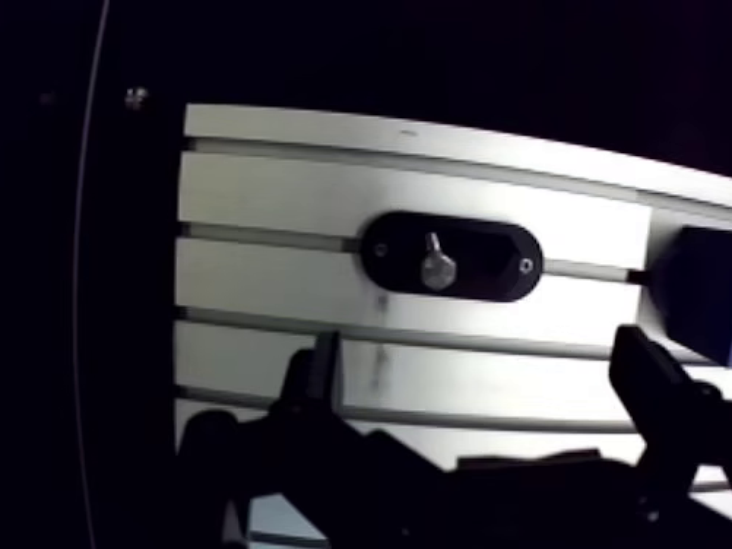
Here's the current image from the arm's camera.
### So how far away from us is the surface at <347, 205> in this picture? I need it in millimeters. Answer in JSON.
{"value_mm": 313}

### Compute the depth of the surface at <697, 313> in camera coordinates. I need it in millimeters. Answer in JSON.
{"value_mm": 290}

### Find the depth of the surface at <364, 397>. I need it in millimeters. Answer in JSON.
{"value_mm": 327}

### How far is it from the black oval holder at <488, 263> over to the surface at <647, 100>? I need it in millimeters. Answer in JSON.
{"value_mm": 150}

